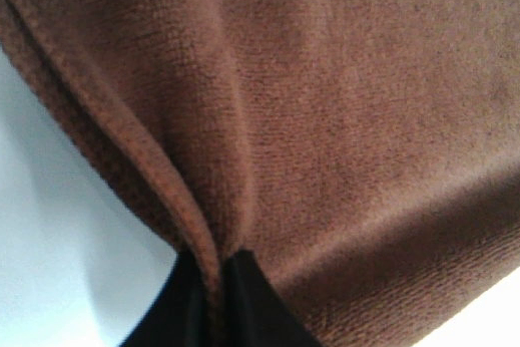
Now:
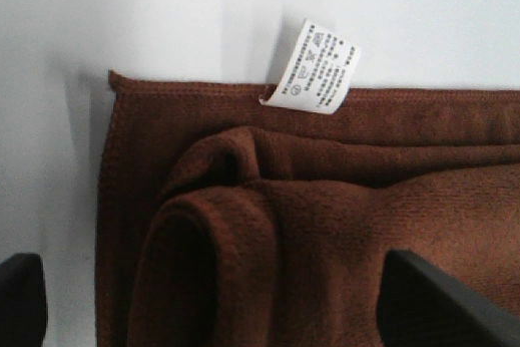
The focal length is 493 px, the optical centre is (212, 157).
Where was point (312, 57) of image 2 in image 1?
out of view
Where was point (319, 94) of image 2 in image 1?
out of view
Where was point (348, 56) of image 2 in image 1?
out of view
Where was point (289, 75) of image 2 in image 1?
out of view
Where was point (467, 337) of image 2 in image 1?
on the gripper
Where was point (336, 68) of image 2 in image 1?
out of view
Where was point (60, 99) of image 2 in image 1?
out of view
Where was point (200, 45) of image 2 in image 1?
out of view
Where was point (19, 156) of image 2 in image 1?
out of view
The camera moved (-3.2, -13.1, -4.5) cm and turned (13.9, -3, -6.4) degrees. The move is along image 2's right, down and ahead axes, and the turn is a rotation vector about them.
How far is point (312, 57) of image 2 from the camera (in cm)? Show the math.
Match in image 1: out of view, so can't triangulate
Estimated depth ≈ 15.9 cm
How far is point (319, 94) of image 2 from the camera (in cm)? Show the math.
Match in image 1: out of view, so can't triangulate
Estimated depth ≈ 16.4 cm
